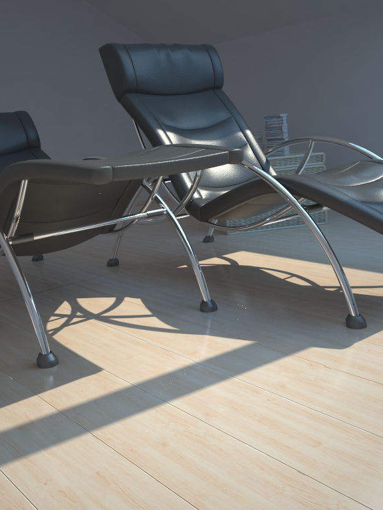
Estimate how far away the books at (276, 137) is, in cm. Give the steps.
Opposite edges: (275, 114), (278, 156)
Physical span ≈ 30.2 cm
Span in pixels = √((278 - 275)² + (156 - 114)²) = 42 px
Focal length ≈ 590 px
Distance from the camera = focal length × physical span / span in pixels = 590 × 30.2 / 42 = 424.2 cm
